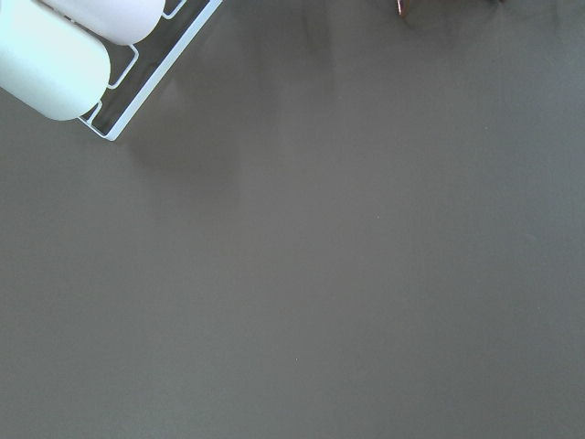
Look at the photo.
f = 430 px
What's the depth to point (397, 394) in inches? approx. 14.6 inches
depth check: point (49, 190) vs point (443, 372), which is farther point (49, 190)
For this image, determine the depth of point (409, 41). Give it in inches. approx. 15.3 inches
Judging from the image, how far is point (409, 41) from point (332, 281) in inches? approx. 9.0 inches
Along the viewing direction, how far away is point (527, 242) in inches? approx. 14.4 inches
Point (332, 281) is how far from the camera in inches? approx. 15.1 inches
Say the depth of point (445, 88). Give it in inches. approx. 15.0 inches
